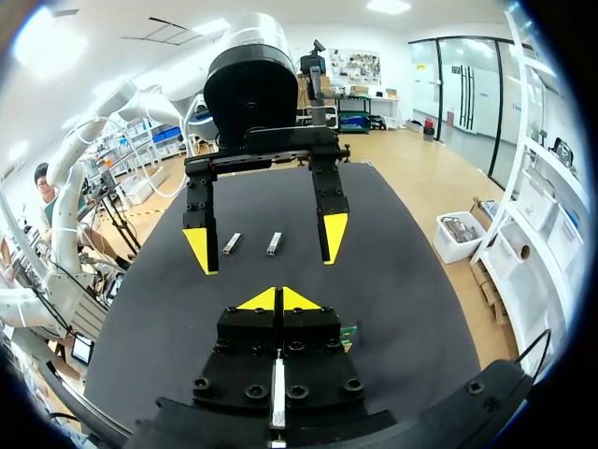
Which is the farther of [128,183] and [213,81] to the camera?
[128,183]

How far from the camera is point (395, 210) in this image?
40.7cm

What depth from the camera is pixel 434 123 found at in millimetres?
2827

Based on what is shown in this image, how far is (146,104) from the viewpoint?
32.8 centimetres

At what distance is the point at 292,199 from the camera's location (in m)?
0.49

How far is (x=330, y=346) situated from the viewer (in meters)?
0.06

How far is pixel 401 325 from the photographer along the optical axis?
0.21 metres

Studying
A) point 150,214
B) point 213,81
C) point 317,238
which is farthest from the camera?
point 150,214

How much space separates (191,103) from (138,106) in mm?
278

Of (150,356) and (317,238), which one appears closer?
(150,356)

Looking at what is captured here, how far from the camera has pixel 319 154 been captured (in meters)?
0.16

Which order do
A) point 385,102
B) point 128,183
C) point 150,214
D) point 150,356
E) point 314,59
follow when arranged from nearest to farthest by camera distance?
point 150,356, point 314,59, point 150,214, point 128,183, point 385,102

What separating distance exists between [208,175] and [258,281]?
8.45 inches

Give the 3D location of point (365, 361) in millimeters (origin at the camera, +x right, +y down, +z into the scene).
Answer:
(101, 183, 187)

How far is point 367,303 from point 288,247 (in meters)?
0.18

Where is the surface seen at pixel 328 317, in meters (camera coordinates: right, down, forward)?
(0.018, 0.043, 0.077)

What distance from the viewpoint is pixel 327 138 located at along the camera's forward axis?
156 mm

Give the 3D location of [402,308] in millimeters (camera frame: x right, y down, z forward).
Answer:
(173, 135, 234)

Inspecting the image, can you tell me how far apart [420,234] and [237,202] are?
1.477 ft

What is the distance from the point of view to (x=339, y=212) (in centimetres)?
14.5

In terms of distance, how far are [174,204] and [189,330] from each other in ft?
1.48

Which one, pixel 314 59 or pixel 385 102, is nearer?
pixel 314 59

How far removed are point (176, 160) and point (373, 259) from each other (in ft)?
13.85
